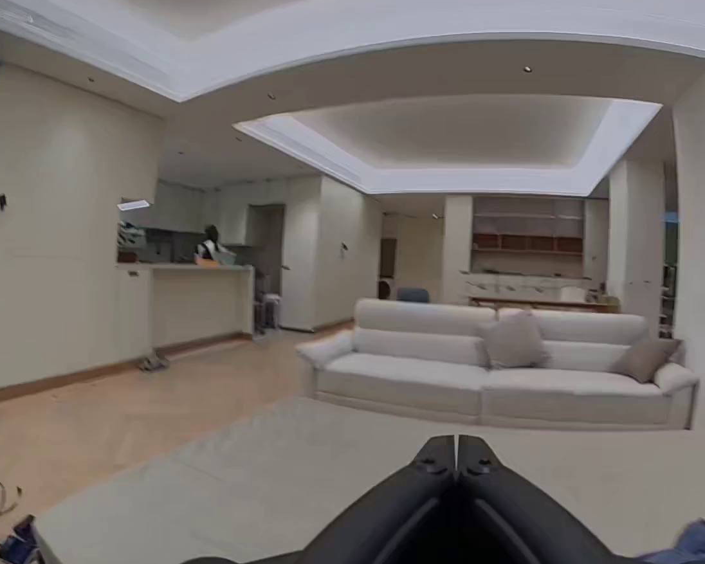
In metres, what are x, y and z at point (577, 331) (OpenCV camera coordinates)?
(1.588, 0.368, 2.250)

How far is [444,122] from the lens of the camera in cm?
371.4

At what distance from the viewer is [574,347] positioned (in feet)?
7.25

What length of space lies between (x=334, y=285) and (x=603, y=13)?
523.5 centimetres

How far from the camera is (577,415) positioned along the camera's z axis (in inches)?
68.19

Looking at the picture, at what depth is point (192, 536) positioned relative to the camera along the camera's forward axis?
0.61m

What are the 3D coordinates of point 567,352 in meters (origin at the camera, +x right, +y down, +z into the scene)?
(1.480, 0.513, 2.211)

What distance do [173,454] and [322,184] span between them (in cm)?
489.3

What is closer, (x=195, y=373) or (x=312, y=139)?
(x=195, y=373)

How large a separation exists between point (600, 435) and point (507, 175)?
4.95 metres

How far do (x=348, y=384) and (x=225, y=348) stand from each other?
7.974 ft

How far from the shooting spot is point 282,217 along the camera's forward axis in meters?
6.18

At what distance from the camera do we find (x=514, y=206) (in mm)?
5354

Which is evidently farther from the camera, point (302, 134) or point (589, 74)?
point (302, 134)

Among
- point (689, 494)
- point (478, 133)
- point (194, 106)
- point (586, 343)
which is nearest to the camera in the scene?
point (689, 494)

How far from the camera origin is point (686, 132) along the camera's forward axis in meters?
1.56

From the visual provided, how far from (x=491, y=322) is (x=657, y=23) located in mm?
2352

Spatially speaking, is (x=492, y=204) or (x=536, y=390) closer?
(x=536, y=390)

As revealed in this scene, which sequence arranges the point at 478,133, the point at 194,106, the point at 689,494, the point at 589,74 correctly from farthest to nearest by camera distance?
1. the point at 478,133
2. the point at 194,106
3. the point at 589,74
4. the point at 689,494

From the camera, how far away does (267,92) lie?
2.69 metres

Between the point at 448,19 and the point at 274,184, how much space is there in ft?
14.57

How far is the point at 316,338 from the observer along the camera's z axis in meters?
5.29

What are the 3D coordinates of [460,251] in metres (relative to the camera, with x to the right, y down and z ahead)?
(1.758, -0.512, 5.781)
